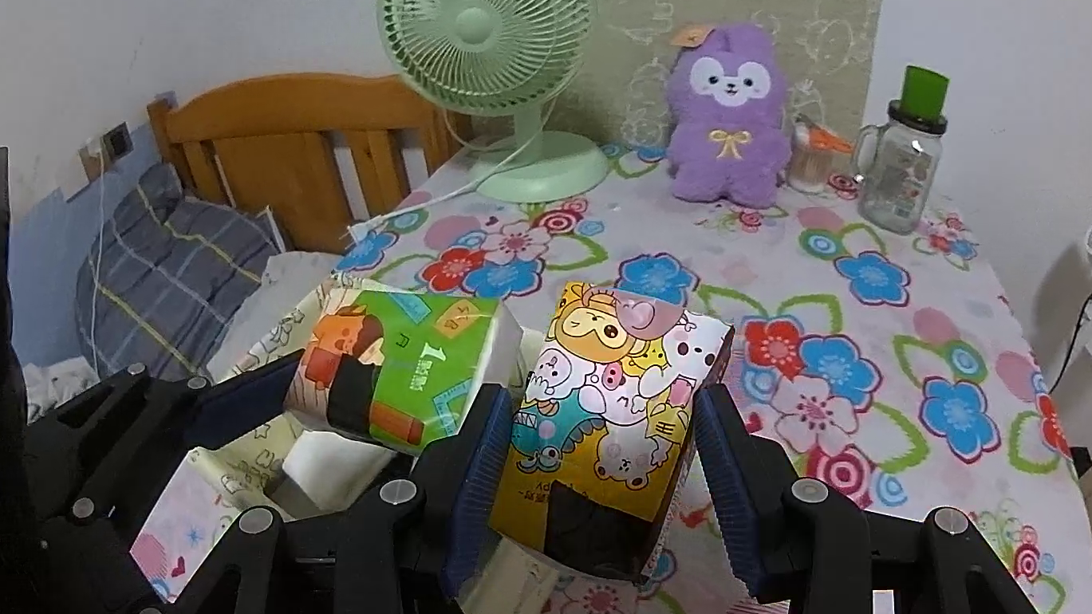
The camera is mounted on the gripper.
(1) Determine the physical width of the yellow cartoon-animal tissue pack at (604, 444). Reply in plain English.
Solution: Something like 4.5cm.
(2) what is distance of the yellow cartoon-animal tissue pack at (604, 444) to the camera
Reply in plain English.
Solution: About 11.4cm.
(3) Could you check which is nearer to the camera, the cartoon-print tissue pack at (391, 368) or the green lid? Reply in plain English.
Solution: Should be the cartoon-print tissue pack.
